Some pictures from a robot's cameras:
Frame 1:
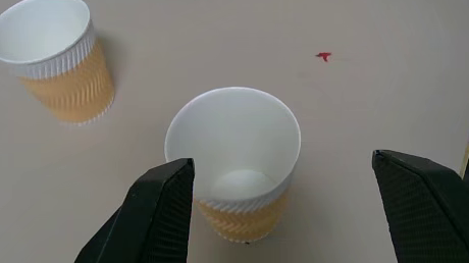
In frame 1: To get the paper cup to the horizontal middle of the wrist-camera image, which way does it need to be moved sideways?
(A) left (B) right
(B)
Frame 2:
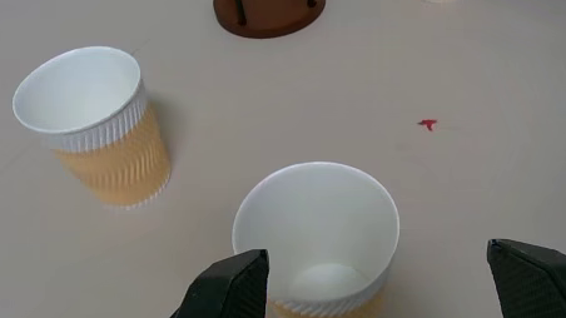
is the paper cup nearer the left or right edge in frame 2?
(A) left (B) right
(A)
